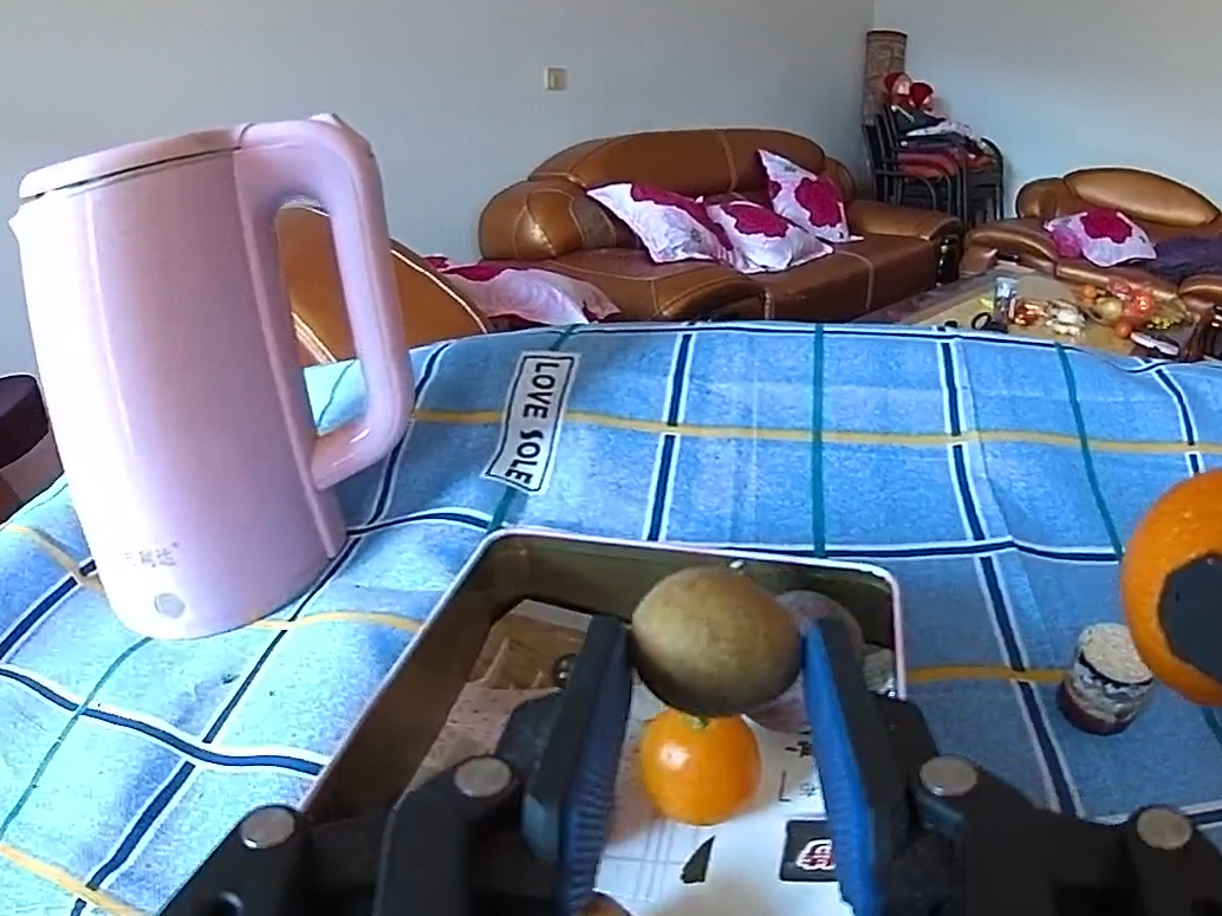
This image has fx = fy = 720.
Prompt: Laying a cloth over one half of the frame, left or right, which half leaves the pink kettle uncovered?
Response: right

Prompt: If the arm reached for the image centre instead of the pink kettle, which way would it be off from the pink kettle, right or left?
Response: right

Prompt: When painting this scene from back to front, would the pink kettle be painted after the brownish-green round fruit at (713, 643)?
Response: no

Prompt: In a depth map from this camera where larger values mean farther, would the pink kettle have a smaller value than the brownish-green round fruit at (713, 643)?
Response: no

